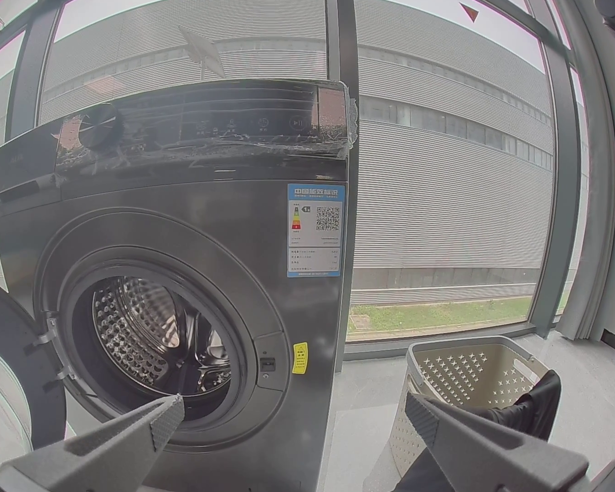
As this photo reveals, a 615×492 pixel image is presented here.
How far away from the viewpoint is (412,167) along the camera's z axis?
3.136 ft

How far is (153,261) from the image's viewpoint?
25.9cm

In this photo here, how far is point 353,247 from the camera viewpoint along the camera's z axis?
827 millimetres

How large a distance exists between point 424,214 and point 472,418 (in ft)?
3.500

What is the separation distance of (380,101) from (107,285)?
107.7 cm

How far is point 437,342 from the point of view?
0.563 m

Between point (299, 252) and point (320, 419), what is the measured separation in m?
0.290

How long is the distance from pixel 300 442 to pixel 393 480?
385 millimetres

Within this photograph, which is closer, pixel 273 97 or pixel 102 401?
pixel 273 97

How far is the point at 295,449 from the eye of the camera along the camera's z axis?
0.344m

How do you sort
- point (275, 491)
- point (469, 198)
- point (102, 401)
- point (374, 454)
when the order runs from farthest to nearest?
point (469, 198) > point (374, 454) > point (275, 491) > point (102, 401)

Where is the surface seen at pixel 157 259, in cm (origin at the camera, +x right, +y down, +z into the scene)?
(-18.4, 1.3, 26.0)

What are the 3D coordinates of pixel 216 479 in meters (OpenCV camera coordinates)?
(-0.193, 0.504, 0.340)

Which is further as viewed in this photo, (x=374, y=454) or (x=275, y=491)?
(x=374, y=454)

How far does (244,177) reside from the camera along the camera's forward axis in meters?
0.250

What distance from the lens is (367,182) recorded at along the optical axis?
944 millimetres

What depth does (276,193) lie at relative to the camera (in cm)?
26.0

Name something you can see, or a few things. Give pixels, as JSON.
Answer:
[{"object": "drum", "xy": [153, 349]}]
